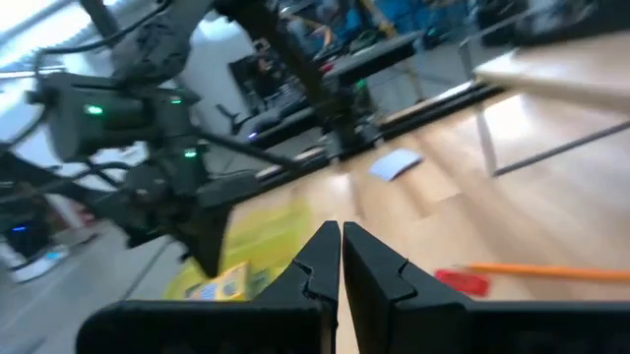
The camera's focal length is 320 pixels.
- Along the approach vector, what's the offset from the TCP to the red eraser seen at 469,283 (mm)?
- About 144 mm, forward only.
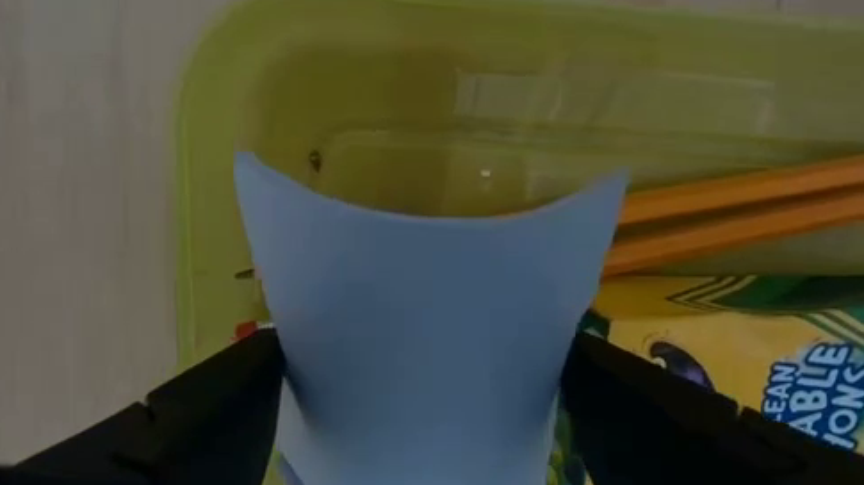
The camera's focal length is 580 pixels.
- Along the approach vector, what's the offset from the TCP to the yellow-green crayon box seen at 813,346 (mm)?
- About 22 mm, forward only.
